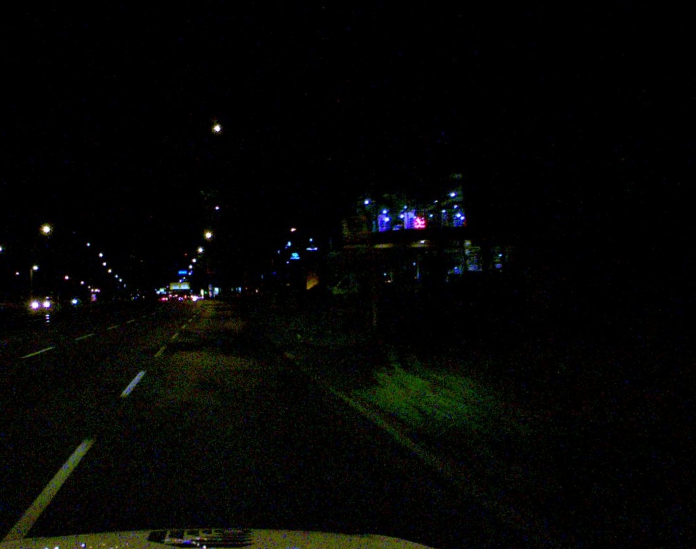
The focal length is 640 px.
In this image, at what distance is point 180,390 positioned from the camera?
9.74 metres

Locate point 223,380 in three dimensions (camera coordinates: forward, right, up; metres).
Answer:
(11.05, -2.19, -1.84)

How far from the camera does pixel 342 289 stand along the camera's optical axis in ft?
181

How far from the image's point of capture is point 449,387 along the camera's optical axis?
23.7 ft

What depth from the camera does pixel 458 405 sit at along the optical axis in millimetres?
6518

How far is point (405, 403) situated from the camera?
754 centimetres

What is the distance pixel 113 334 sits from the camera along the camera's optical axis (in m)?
23.0

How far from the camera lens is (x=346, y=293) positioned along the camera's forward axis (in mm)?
55273

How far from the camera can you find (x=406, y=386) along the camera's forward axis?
7963 mm

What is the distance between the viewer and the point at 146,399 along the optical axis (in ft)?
28.9

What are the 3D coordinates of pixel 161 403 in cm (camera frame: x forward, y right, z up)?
(846, -254, -177)
